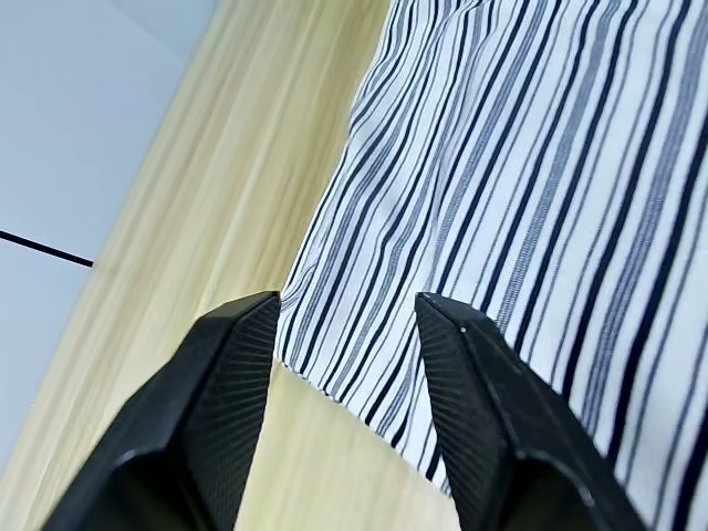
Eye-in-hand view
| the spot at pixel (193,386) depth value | 0.06 m |
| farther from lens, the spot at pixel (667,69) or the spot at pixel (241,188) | the spot at pixel (241,188) |
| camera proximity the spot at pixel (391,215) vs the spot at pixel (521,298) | the spot at pixel (521,298) |
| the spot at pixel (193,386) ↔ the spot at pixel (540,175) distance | 0.15 m |
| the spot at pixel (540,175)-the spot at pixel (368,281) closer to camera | the spot at pixel (540,175) |
